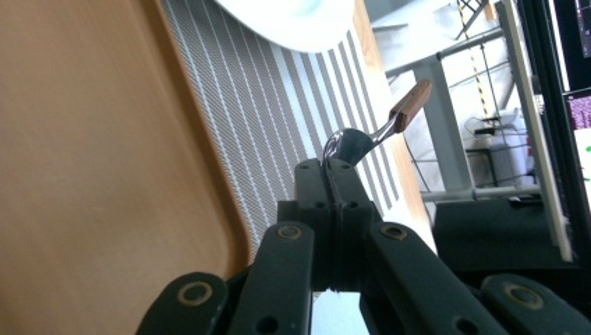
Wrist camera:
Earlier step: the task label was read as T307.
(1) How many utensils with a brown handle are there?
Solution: There is one utensil with a brown handle.
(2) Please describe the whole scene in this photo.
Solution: A dark gripper reaches over a striped grey and white mat, with its tips at a shiny metal utensil that has a brown handle. A smooth brown surface with a rounded edge fills the left side, and part of a white dish shows at the top. Metal framing, cables and part of a screen can be seen in the background on the right.
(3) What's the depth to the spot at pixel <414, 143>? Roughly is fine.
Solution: ~2278 millimeters
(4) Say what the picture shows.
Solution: The picture shows a black gripper at a metal utensil with a brown handle, above a striped mat with a white dish at its edge.
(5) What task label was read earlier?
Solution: T307
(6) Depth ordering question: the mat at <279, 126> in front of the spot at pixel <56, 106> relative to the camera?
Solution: No
